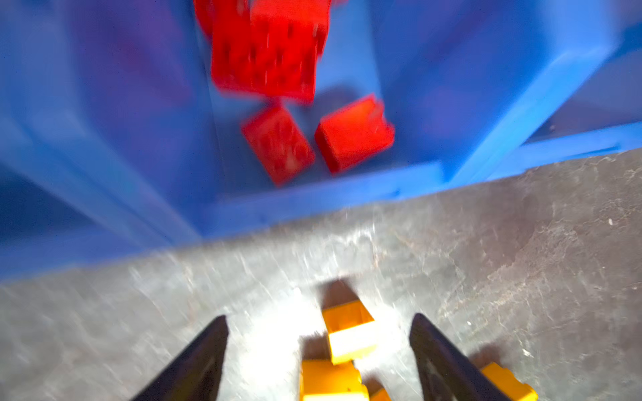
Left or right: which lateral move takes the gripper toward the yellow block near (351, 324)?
right
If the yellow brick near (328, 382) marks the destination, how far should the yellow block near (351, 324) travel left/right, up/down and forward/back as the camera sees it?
left 1.4 centimeters, down 3.8 centimeters and forward 0.3 centimeters
